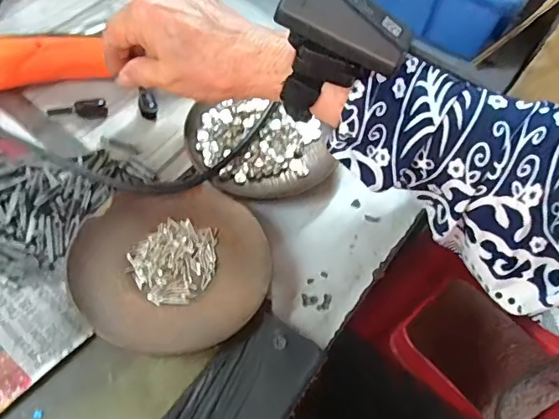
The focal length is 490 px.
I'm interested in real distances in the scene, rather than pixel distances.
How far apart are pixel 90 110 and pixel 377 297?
555mm

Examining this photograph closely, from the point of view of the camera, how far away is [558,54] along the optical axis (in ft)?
1.174

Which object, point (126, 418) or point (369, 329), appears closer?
point (126, 418)

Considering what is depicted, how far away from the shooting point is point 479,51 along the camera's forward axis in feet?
1.424

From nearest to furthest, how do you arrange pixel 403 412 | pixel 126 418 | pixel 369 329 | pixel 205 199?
1. pixel 126 418
2. pixel 205 199
3. pixel 403 412
4. pixel 369 329

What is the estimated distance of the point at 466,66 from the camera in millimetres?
452

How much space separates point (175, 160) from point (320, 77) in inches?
5.63

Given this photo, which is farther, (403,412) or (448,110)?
(403,412)

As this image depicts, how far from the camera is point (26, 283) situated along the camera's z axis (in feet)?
0.964

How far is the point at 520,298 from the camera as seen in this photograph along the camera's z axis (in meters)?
0.299

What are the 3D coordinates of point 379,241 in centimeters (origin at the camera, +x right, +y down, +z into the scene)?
(6.8, 2.1, 33.6)

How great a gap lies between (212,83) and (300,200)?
104 mm

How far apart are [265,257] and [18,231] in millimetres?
152

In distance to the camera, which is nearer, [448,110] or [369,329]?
[448,110]

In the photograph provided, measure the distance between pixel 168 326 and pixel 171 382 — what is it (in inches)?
1.16

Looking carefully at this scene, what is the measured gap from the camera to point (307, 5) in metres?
0.244

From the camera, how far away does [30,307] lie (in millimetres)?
286

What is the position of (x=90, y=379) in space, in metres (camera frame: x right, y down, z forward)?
(-0.101, 0.090, 0.268)

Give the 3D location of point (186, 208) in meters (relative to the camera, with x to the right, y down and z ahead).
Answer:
(-0.061, -0.002, 0.326)

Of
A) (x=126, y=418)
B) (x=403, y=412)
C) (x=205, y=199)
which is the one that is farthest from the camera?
(x=403, y=412)

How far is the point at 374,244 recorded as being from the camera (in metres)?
0.335

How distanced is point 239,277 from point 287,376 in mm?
63

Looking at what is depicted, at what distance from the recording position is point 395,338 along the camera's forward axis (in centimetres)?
77.4
